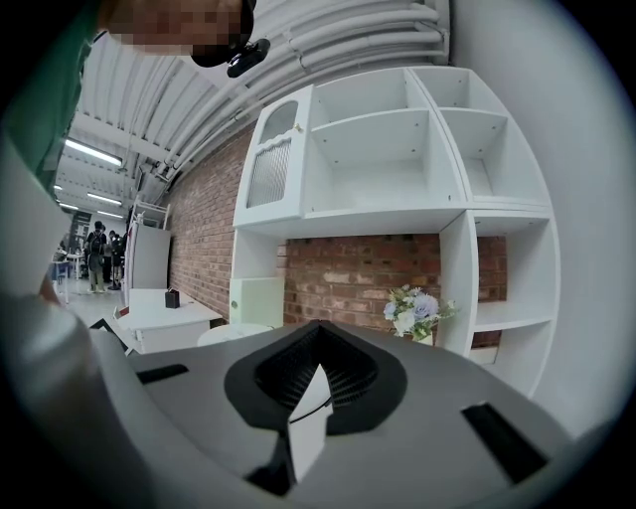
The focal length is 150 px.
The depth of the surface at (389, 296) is 22.4 in.
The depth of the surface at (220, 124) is 48.1 in.
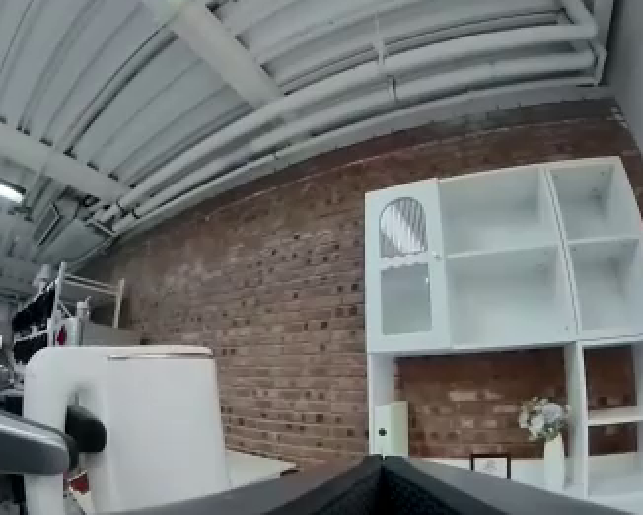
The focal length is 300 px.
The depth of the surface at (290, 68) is 74.1 in.
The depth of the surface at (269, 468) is 49.1 in.
